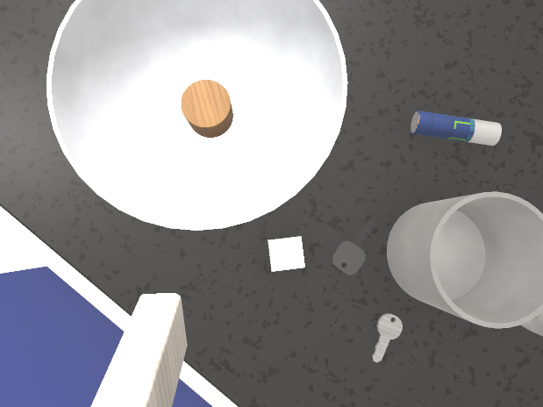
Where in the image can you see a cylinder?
(207, 108)

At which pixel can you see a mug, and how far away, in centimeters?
[481,260], 33.3 centimeters

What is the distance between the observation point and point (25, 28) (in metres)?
0.338

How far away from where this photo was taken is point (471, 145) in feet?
1.126

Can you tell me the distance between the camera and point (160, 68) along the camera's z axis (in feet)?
1.089

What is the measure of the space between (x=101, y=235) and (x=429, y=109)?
0.277 m

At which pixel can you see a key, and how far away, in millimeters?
(352, 252), 331 millimeters

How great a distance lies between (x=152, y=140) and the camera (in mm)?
328

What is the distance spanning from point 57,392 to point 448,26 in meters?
0.816

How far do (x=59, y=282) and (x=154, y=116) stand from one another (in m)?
0.988

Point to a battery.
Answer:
(455, 128)

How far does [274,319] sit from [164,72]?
20.9 cm

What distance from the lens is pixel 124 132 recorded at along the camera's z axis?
31.5 centimetres

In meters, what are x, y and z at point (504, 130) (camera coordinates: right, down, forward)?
(0.190, -0.060, 0.345)

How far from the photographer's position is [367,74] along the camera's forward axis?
34.4cm

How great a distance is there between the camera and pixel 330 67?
287mm

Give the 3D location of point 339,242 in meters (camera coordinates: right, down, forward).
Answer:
(0.053, 0.030, 0.334)

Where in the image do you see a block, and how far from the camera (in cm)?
(286, 253), 31.9 cm

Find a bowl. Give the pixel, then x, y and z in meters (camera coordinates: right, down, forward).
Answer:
(181, 42), at (-0.070, -0.125, 0.329)

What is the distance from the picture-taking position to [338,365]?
12.91 inches
